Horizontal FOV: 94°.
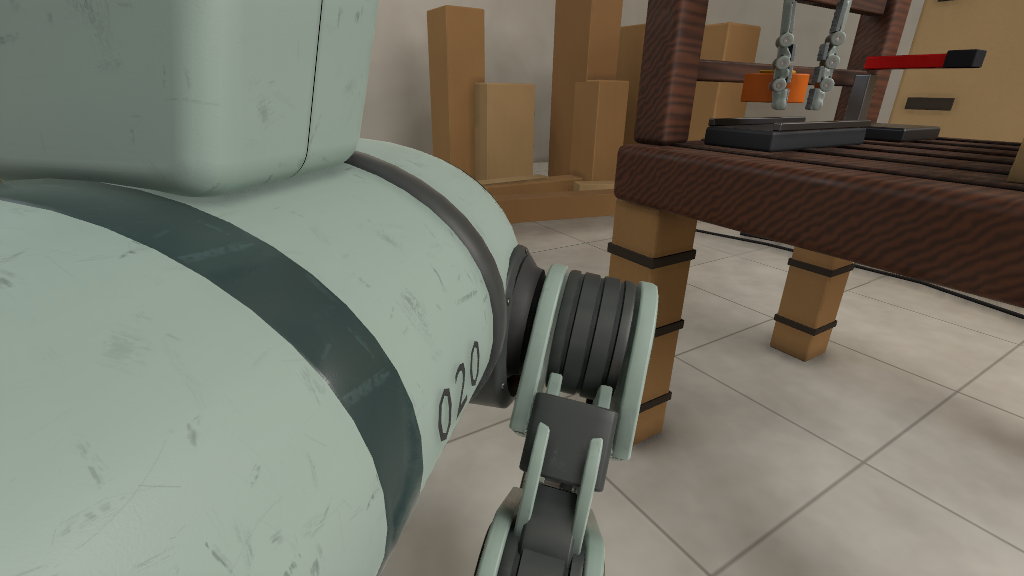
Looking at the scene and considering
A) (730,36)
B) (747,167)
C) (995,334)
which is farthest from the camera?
(730,36)

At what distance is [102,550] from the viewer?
0.086 m

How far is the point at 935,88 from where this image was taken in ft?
4.838

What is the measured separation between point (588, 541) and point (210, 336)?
0.809 ft

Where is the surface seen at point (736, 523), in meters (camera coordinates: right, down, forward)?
(0.322, 0.338, 0.689)

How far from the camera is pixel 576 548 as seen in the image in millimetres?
277

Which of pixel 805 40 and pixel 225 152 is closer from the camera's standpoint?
pixel 225 152

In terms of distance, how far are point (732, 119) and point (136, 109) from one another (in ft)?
2.295

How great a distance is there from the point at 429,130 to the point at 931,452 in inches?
129.73

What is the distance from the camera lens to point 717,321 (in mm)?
1297

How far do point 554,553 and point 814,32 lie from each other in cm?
449.5

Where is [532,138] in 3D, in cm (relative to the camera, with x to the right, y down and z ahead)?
(11.5, -83.9, 269.4)

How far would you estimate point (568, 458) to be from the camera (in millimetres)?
285

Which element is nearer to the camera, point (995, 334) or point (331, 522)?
point (331, 522)

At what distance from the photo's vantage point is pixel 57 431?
9.2 centimetres

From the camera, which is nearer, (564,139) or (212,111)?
(212,111)

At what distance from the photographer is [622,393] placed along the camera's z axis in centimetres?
29.4

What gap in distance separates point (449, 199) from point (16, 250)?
0.193m

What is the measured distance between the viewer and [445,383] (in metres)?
0.208

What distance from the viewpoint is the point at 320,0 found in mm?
182

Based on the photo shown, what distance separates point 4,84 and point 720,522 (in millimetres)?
817

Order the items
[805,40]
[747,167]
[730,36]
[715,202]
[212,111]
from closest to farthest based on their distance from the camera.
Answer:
[212,111] → [747,167] → [715,202] → [730,36] → [805,40]

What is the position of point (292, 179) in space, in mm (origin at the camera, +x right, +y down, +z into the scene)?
(-100, -49, 219)
